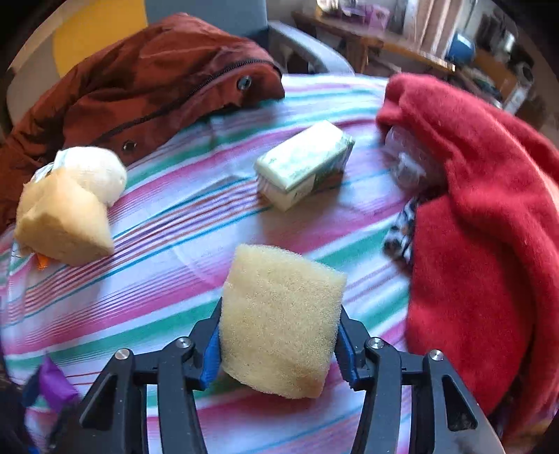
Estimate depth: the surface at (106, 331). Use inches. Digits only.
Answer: 4.4
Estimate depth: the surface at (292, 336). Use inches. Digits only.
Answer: 3.6
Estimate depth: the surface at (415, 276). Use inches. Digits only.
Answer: 4.8
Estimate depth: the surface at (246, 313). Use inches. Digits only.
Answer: 3.8
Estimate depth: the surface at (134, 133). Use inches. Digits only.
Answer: 6.1
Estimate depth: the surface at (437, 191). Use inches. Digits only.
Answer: 5.4
